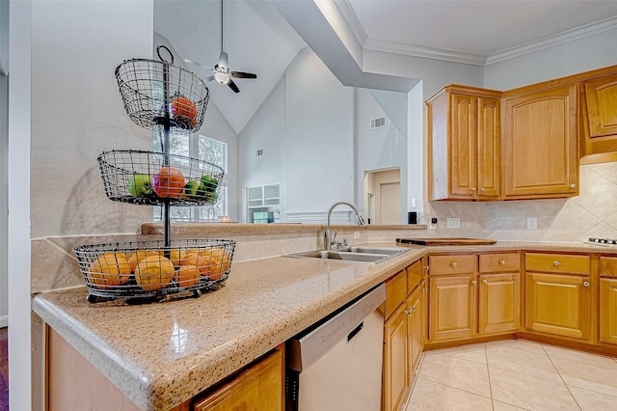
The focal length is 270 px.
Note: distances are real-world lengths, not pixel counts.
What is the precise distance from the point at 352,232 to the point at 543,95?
80.4 inches

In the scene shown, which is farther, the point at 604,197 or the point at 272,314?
the point at 604,197

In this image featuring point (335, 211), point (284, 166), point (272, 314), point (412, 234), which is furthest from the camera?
point (284, 166)

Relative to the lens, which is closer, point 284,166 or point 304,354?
point 304,354

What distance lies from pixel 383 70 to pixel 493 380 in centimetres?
265

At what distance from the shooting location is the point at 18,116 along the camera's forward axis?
30.1 inches

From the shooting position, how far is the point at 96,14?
83 cm

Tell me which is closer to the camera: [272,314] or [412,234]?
[272,314]

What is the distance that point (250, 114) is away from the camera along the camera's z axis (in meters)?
7.09

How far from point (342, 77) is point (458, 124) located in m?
1.22

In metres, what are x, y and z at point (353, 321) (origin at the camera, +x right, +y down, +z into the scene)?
(0.13, 0.33, 0.79)

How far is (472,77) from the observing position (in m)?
2.92

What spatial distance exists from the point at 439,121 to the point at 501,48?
1054 mm

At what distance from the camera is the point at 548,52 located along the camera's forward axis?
104 inches

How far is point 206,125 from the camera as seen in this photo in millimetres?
6352

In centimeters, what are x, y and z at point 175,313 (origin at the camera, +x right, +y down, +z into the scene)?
(-26, 21, 55)

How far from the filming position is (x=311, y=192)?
5.82m

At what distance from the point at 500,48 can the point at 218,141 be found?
19.1ft

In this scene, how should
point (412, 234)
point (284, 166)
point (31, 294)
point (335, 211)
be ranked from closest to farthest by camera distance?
point (31, 294), point (412, 234), point (335, 211), point (284, 166)

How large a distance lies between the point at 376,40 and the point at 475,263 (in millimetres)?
2207

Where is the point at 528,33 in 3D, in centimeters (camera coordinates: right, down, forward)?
(203, -159, 254)

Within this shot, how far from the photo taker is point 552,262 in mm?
2096

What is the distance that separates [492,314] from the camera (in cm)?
216
